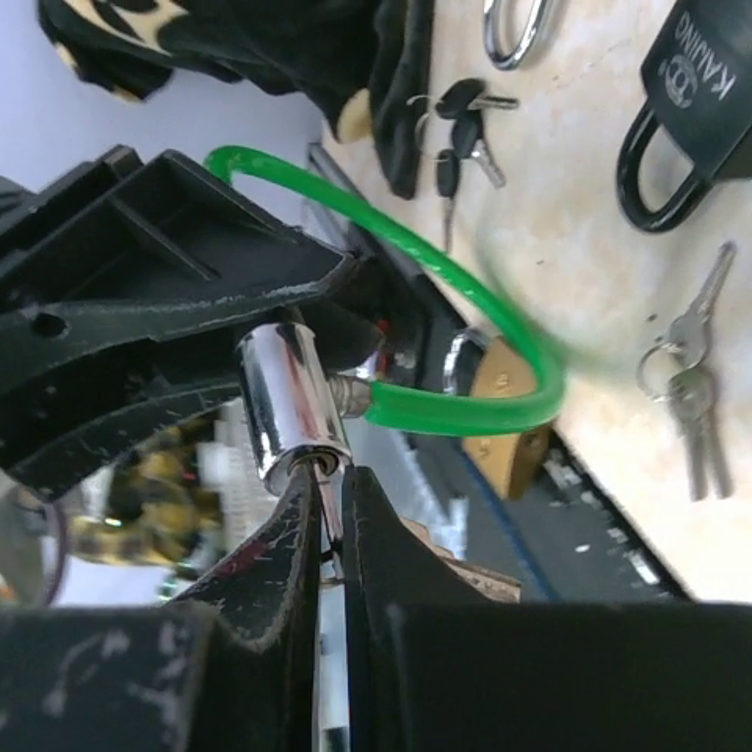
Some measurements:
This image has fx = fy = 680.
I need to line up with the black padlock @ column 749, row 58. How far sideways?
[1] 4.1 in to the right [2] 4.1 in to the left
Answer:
1
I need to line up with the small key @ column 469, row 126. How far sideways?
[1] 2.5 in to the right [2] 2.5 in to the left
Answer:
1
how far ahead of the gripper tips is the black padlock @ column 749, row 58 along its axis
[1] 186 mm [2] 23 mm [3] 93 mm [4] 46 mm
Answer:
3
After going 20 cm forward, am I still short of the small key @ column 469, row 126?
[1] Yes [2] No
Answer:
1
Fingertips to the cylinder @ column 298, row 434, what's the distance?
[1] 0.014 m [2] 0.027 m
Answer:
1
